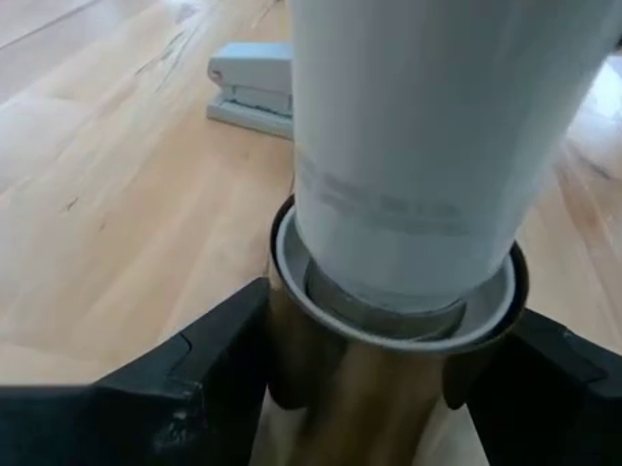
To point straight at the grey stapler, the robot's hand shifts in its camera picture up.
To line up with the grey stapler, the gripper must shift left.
